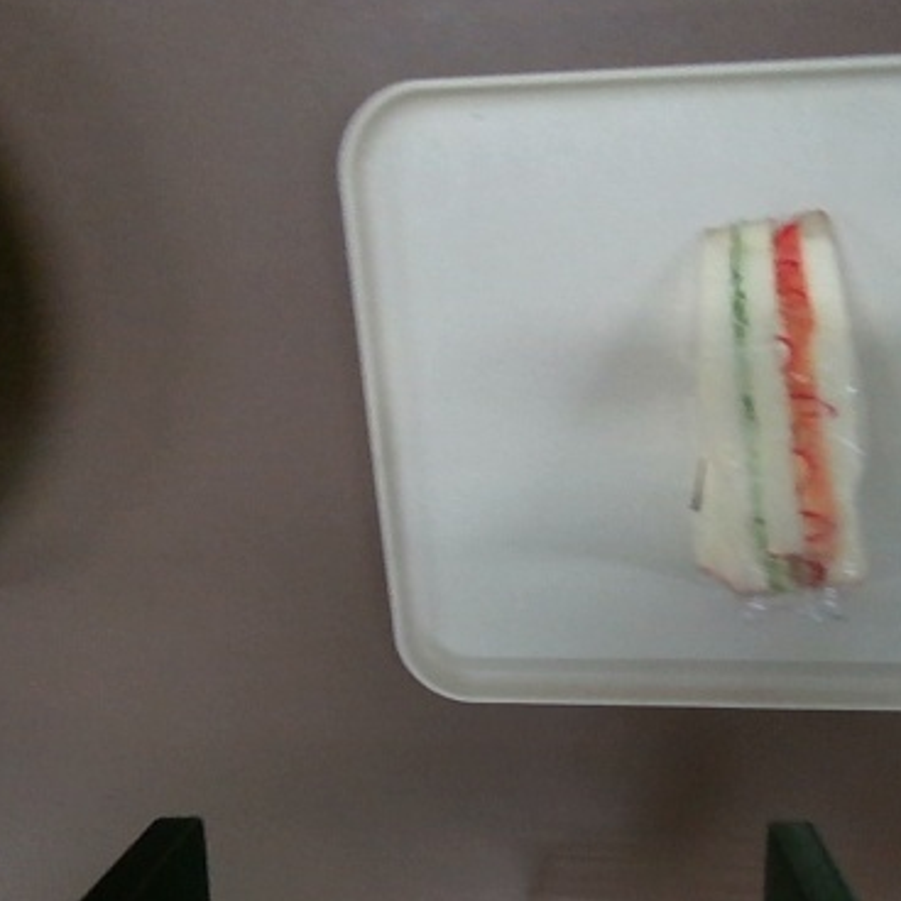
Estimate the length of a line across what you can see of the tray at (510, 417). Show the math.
Physical size ~ 27.0 cm
Edges: (837, 60), (872, 708)
Apparent size = sqrt((872 - 837)**2 + (708 - 60)**2) = 649 px
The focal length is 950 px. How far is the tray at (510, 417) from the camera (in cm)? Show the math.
Distance = focal length * physical size / apparent size = 950 * 27.0 / 649 = 39.5 cm
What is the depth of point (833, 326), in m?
0.337
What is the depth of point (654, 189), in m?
0.362
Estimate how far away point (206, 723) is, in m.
0.481
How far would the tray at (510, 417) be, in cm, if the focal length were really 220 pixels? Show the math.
Distance = focal length * physical size / apparent size = 220 * 27.0 / 649 = 9.2 cm
